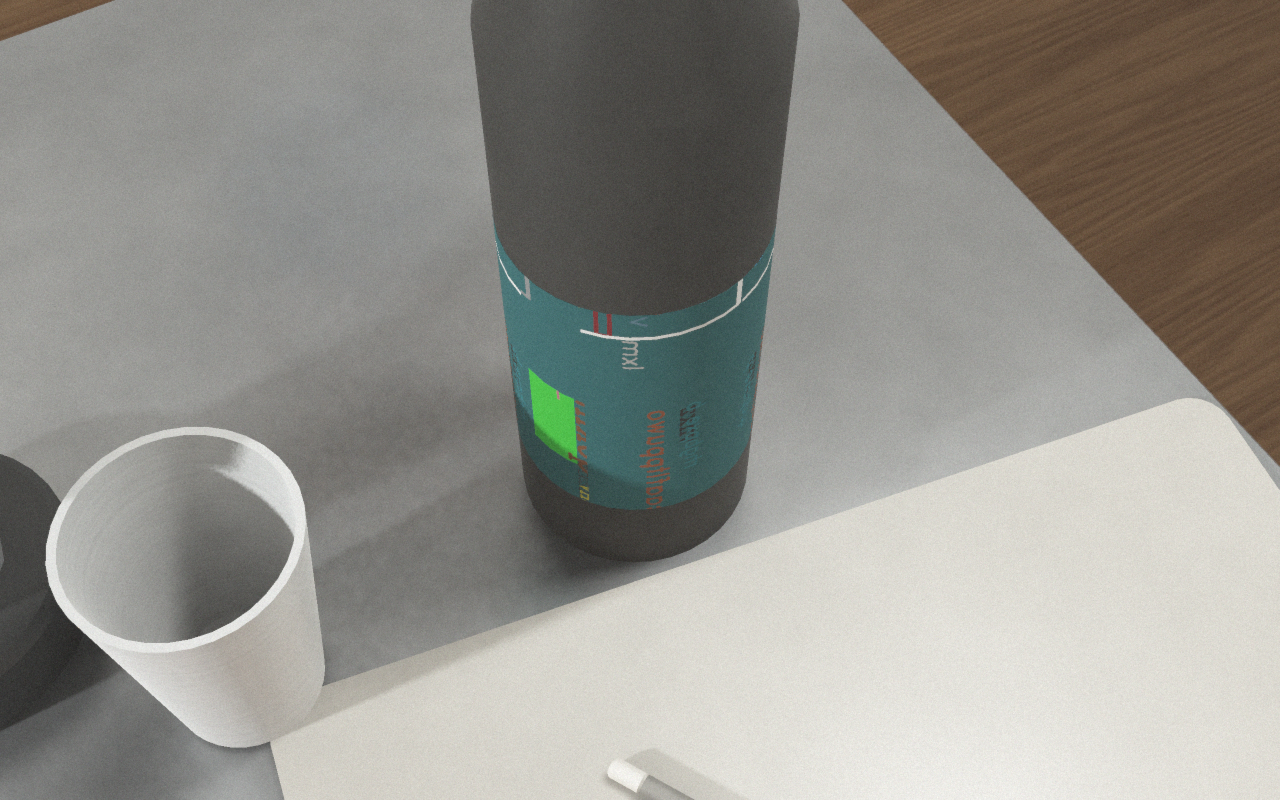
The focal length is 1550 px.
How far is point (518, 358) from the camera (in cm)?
51.1
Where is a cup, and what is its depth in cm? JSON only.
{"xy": [193, 572], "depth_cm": 53.9}
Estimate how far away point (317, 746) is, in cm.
54.0
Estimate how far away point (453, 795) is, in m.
0.531
